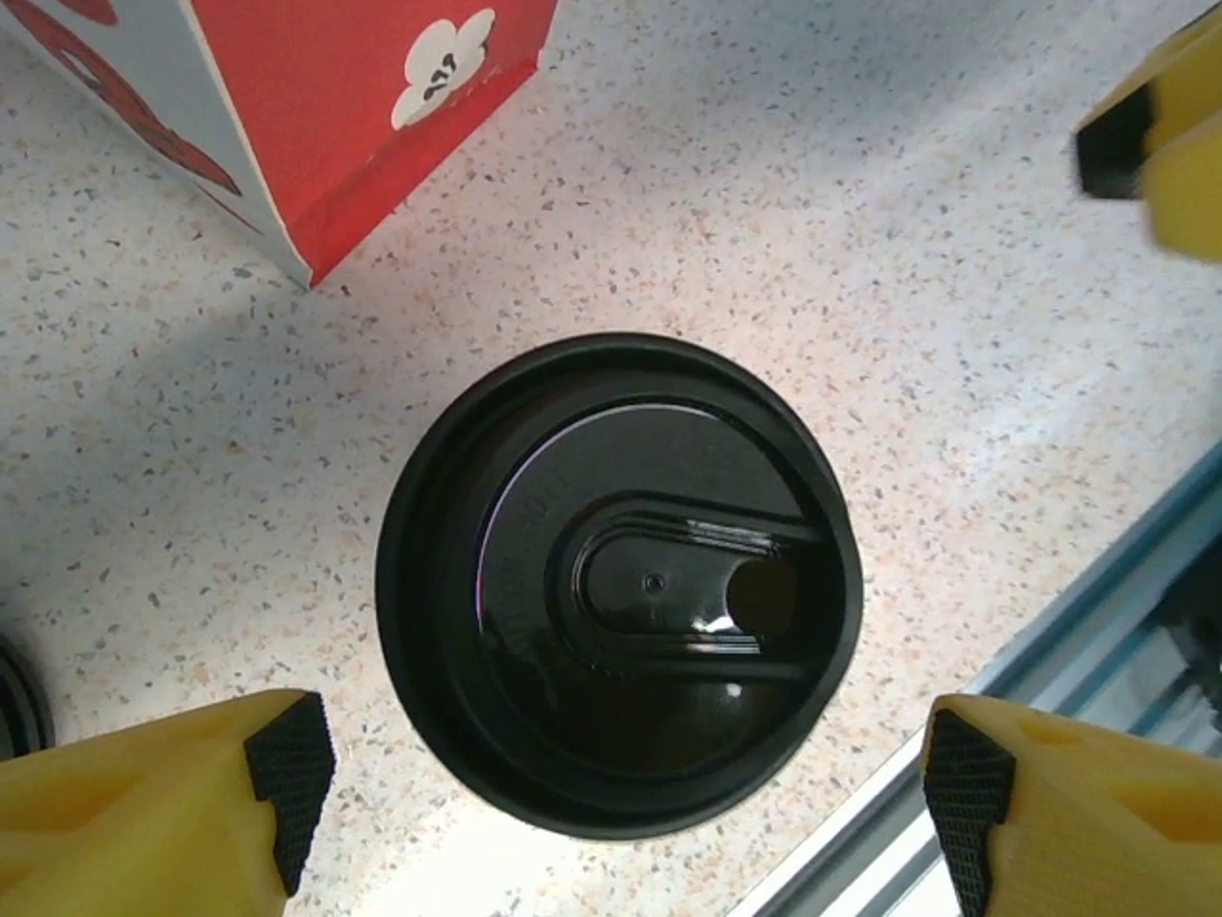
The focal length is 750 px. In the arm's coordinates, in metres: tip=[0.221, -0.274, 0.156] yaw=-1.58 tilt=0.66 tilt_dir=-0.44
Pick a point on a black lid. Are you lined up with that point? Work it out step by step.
Black lid: at (617, 583)
Where the gripper would land, going straight down: (575, 695)
Offset right in the image ≈ 0.007 m
Offset up in the image ≈ 0.018 m
Image right, in the arm's axes = (cos(yaw), sin(yaw)) = (cos(-1.58), sin(-1.58)) = (-0.009, -1.000)
Image up, in the arm's axes = (-sin(yaw), cos(yaw)) = (1.000, -0.009)
Move = offset right * image right + offset up * image up = 0.007 * (-0.009, -1.000) + 0.018 * (1.000, -0.009) = (0.018, -0.007) m
Goal = tip + move = (0.221, -0.274) + (0.018, -0.007) = (0.239, -0.281) m
Distance to move = sqrt(0.018^2 + (-0.007)^2) = 0.019 m
Lined up (within 0.02 m)? 0.019 < 0.02, so yes
